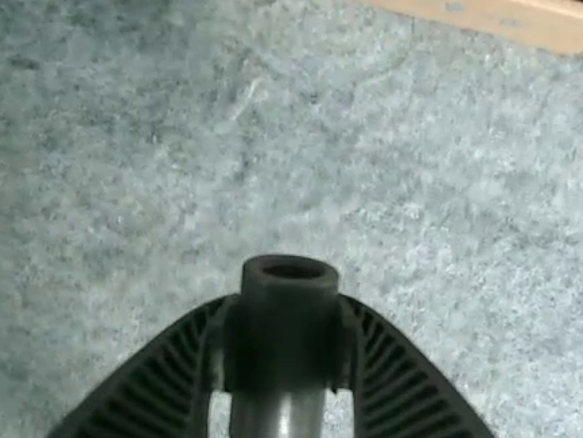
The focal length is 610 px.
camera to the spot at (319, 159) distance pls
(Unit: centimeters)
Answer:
26.2 cm
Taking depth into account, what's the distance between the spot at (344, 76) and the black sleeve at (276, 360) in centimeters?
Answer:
17.4 cm
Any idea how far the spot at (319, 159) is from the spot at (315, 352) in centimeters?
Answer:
15.6 cm
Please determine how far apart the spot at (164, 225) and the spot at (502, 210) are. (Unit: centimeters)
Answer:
14.8 cm
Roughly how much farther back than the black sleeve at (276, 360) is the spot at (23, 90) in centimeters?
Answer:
14.5 cm
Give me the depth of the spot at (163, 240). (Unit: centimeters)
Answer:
26.3 cm
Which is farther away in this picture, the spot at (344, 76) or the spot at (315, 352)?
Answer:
the spot at (344, 76)
